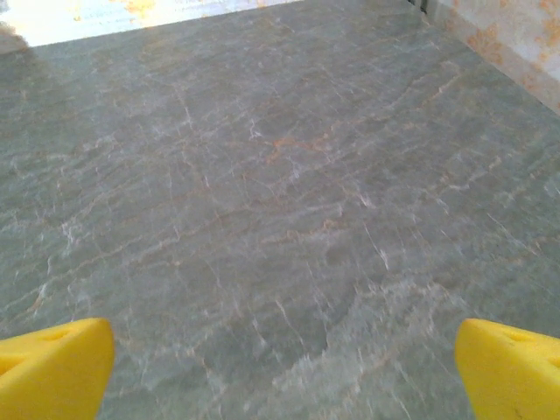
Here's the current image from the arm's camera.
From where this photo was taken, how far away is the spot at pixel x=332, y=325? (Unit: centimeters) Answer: 16.7 centimeters
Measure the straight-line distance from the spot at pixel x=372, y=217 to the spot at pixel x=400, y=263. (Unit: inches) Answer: 1.3 inches
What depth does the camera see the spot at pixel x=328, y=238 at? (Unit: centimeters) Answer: 20.0 centimeters
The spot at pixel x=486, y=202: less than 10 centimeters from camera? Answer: nope
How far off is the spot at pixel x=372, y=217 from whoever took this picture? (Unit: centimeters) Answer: 20.7 centimeters
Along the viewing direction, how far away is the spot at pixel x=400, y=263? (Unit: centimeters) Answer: 18.6 centimeters
